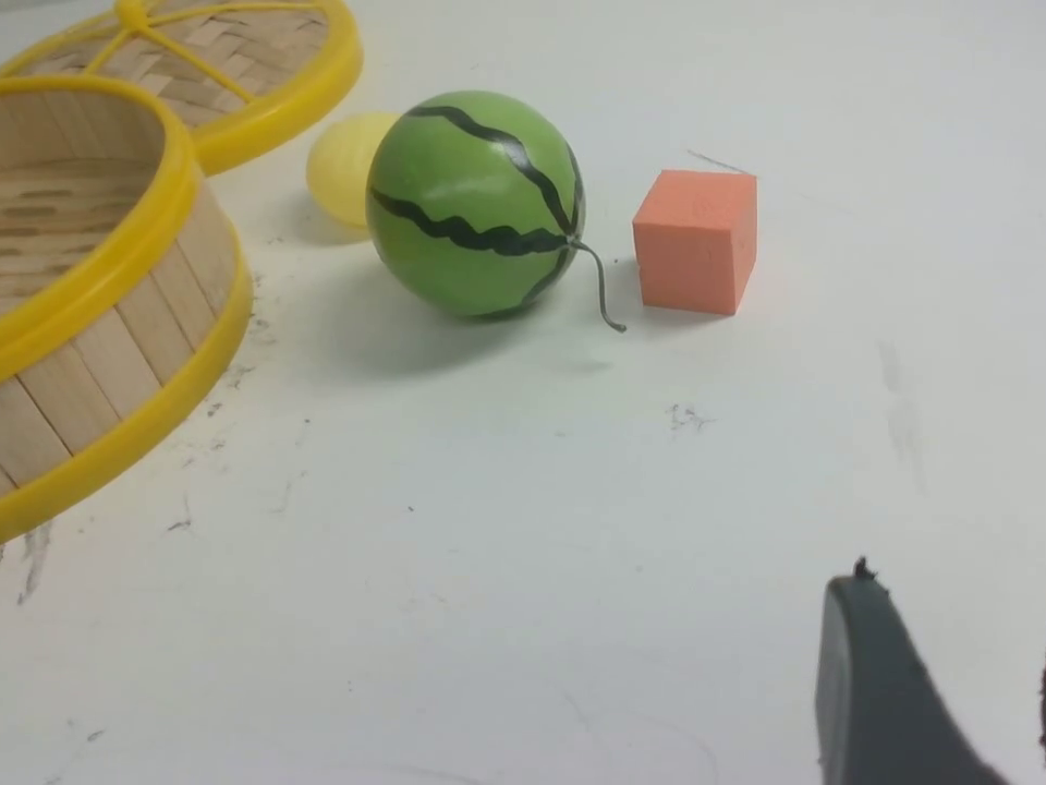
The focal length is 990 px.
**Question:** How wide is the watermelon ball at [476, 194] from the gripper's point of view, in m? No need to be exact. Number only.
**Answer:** 0.07

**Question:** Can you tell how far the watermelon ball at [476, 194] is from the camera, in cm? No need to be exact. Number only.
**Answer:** 32

